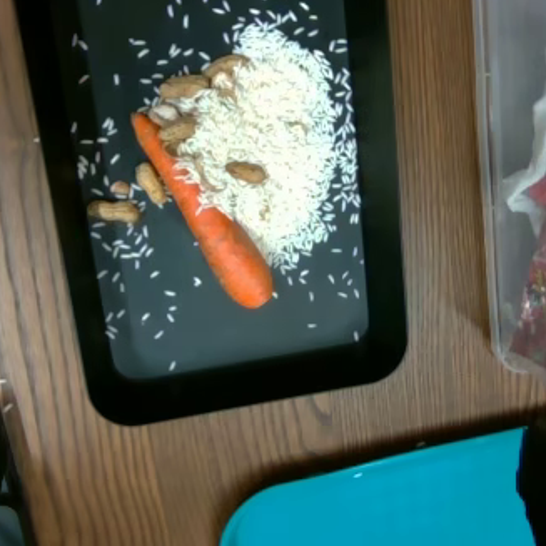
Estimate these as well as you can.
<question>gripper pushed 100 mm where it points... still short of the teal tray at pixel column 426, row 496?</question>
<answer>Yes</answer>
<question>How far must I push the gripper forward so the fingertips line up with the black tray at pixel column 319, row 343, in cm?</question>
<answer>22.1</answer>
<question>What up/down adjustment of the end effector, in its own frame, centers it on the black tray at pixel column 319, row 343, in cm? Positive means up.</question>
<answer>-14.0</answer>
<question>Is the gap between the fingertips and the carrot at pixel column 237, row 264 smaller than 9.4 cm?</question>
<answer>No</answer>
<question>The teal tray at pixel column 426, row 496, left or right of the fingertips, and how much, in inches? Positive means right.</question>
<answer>+4.6</answer>
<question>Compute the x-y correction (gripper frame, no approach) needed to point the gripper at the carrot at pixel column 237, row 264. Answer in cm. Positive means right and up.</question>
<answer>[-1.5, -7.4]</answer>
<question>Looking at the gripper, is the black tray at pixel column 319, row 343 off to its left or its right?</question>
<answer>right</answer>
